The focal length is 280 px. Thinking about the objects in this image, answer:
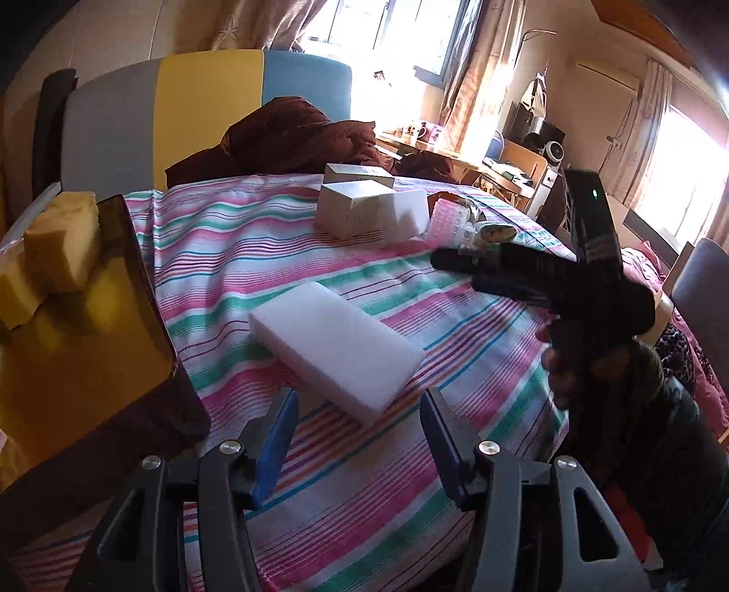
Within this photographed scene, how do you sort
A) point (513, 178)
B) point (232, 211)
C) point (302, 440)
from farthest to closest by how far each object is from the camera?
point (513, 178) > point (232, 211) > point (302, 440)

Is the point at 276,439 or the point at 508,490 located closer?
the point at 508,490

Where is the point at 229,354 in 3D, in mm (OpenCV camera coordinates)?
(-77, 21, 154)

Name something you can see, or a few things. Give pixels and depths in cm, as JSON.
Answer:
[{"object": "white sponge", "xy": [337, 344], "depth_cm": 15.8}, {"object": "striped cloth", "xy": [228, 255], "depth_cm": 22.9}]

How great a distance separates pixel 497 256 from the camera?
0.15m

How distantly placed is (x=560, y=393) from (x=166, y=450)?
24.5cm

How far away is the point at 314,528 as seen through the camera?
4.01 inches

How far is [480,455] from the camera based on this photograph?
71 millimetres

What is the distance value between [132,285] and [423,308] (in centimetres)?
23.1

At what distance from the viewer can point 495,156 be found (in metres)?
1.70

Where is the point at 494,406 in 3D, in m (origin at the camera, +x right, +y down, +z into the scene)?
(0.096, 0.062, 0.174)

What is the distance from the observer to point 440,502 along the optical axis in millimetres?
123

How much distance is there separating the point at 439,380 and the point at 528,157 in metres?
2.38

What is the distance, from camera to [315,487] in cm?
11.7

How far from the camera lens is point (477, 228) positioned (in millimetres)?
335

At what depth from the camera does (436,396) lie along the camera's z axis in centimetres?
10.5

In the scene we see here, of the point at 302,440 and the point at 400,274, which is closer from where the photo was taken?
the point at 302,440

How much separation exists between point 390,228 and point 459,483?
28.1 centimetres
